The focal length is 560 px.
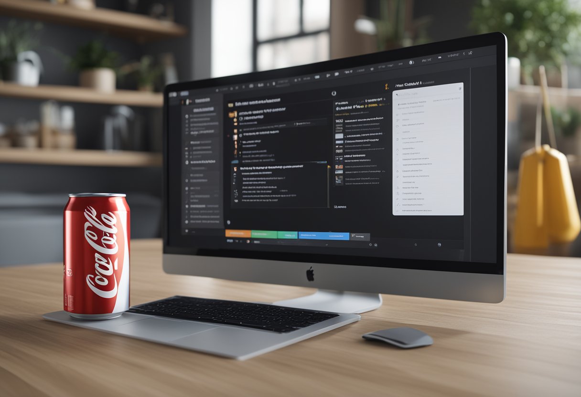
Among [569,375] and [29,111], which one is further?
[29,111]

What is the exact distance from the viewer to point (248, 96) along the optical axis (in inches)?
39.6

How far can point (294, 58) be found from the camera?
13.9ft

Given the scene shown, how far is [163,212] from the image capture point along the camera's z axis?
1128 mm

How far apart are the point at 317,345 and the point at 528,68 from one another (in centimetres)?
292

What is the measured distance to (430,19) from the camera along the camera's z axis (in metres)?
4.13

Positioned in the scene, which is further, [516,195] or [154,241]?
[516,195]

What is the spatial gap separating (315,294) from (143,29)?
3.48 metres

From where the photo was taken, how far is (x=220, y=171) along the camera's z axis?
104 cm

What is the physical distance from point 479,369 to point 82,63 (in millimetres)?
3729

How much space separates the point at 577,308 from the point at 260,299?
53 cm

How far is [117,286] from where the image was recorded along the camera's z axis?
0.76m

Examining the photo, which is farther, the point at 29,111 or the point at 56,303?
the point at 29,111

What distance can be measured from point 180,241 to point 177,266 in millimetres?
51

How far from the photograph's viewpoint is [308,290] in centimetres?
113

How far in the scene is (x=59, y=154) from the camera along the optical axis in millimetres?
3613

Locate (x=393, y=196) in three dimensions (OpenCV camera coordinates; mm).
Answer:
(156, -3, 844)

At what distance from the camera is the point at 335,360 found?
0.62 meters

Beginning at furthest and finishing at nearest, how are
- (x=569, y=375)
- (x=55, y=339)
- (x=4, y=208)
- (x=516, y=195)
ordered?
(x=4, y=208)
(x=516, y=195)
(x=55, y=339)
(x=569, y=375)

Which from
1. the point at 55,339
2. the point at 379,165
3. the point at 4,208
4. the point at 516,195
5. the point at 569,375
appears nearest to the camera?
the point at 569,375

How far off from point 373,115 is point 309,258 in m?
0.25

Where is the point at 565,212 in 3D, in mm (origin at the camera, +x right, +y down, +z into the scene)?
(768, 38, 1559)

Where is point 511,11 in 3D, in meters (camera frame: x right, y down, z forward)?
(1.23, -1.04, 3.11)
